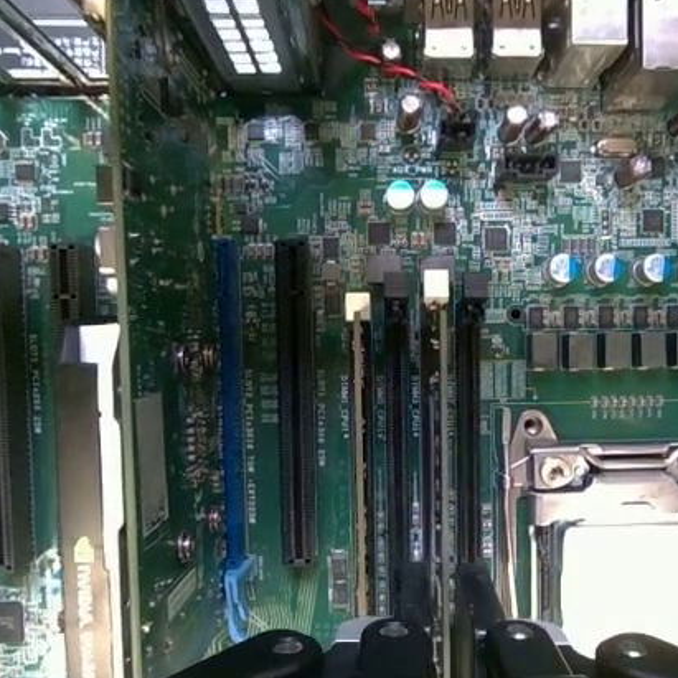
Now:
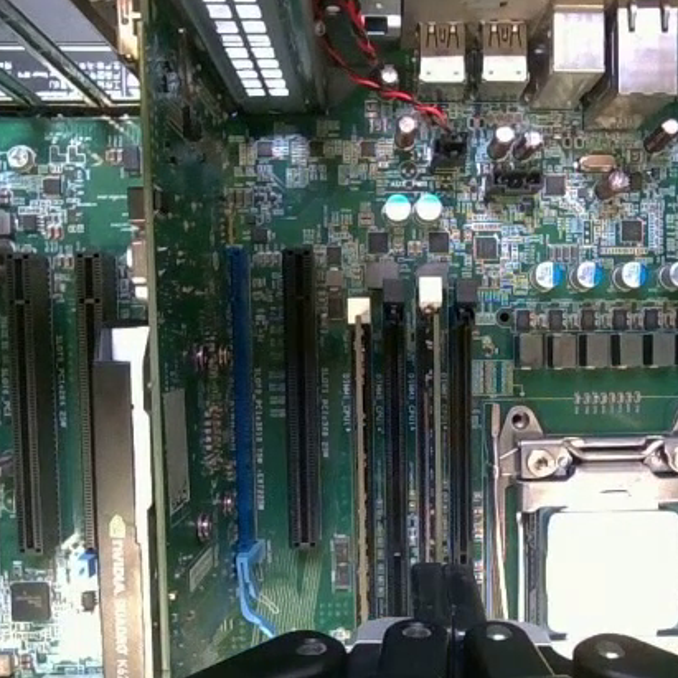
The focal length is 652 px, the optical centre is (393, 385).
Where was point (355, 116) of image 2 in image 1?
[354, 96]
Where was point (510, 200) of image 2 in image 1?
[522, 187]
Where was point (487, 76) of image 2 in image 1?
[498, 51]
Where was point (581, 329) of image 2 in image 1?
[599, 327]
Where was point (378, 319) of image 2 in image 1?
[379, 316]
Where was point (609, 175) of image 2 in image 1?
[630, 160]
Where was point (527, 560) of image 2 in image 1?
[540, 577]
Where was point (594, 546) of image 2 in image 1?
[613, 563]
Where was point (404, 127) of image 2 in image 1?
[408, 107]
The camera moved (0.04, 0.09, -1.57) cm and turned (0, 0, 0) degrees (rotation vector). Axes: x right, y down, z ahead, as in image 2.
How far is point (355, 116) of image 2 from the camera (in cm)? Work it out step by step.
Match in image 1: (354, 96)
Lens distortion: small
With the camera's turn undone = (354, 96) rotated by (0, 0, 0) degrees = (354, 96)
Shift in y = 96 - 116 = -20 px
Pixels from centre = 96 - 385 = -289 px
Depth = (focal length * move down - pixels from centre * move ahead) / shift = (652 * 0.09 - (-289) * (-1.57)) / (-20) = (58.68 - 453.73) / (-20) = -395.05 / (-20) = 19.8 cm
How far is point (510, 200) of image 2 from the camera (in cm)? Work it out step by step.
Match in image 1: (522, 187)
Lens distortion: small
With the camera's turn undone = (522, 187) rotated by (0, 0, 0) degrees = (522, 187)
Shift in y = 187 - 200 = -13 px
Pixels from centre = 187 - 385 = -198 px
Depth = (focal length * move down - pixels from centre * move ahead) / shift = (652 * 0.09 - (-198) * (-1.57)) / (-13) = (58.68 - 310.86) / (-13) = -252.18 / (-13) = 19.4 cm
